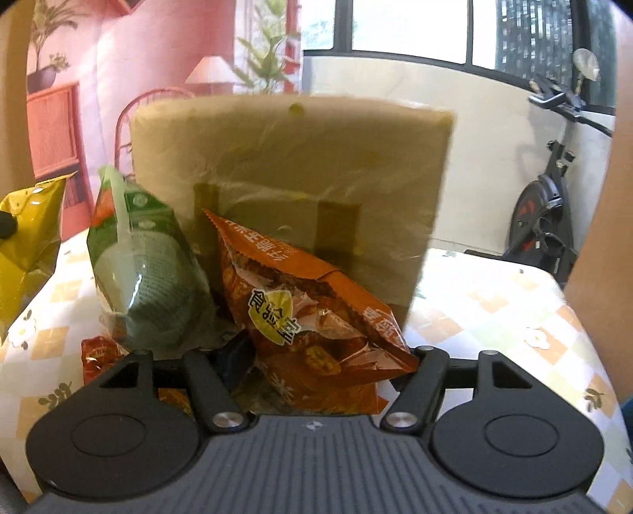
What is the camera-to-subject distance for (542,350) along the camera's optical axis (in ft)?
0.854

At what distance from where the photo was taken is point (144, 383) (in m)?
0.065

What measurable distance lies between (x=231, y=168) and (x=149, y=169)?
0.107 m

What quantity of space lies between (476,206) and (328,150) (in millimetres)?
1609

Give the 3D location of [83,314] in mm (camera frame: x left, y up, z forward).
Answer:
(291, -68, 285)

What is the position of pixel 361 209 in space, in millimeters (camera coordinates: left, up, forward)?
(-30, 32, 184)

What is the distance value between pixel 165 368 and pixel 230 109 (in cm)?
17.0

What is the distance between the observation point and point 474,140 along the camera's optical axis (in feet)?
4.317

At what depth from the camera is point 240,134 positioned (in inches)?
7.37

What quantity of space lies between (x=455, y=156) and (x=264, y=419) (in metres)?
1.656

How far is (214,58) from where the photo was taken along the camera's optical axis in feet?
3.109

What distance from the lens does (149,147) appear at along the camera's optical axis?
23.1cm

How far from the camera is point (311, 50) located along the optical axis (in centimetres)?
145.5

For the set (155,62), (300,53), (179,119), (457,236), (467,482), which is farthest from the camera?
(457,236)

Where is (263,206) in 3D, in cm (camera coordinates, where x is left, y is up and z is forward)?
(3.7, 3.9, 21.1)

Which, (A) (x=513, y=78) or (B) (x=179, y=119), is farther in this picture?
(A) (x=513, y=78)

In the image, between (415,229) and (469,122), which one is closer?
(415,229)

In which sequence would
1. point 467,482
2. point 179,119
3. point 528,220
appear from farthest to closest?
1. point 528,220
2. point 179,119
3. point 467,482

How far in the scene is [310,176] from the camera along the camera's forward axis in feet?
0.610

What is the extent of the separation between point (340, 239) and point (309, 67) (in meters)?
1.613

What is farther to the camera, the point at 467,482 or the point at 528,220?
the point at 528,220

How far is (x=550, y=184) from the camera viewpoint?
928 millimetres

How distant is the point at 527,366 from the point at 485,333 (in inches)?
2.64
